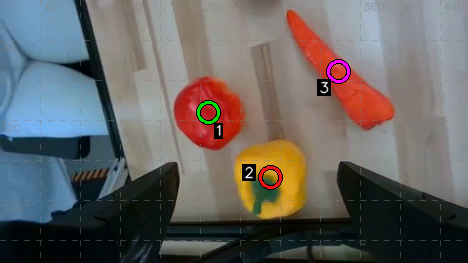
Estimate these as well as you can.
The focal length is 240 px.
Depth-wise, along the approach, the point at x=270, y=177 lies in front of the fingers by 8.9 cm.
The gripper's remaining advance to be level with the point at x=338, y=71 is 13.1 cm.
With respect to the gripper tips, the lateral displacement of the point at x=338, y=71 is 8.3 cm to the right.
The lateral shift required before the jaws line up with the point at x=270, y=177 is 1.8 cm to the right.
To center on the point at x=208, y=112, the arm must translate left.
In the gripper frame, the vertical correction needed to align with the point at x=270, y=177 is 5.6 cm down.
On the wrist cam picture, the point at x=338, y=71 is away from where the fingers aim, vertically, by 3.2 cm up.
